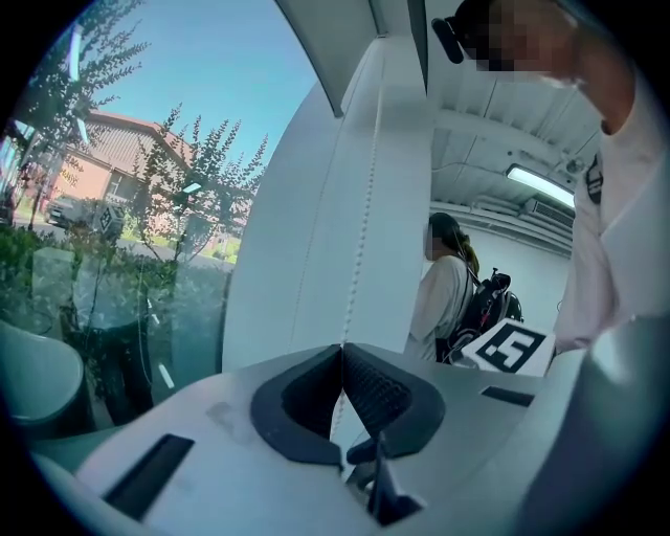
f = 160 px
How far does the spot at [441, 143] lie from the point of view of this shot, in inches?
50.6 in
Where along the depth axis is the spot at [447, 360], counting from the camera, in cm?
48.5 cm
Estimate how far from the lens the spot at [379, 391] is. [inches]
2.6 in
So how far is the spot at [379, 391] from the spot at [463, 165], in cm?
244.9 cm
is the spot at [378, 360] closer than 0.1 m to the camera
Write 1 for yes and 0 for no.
1
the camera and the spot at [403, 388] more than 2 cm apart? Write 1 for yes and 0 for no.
1
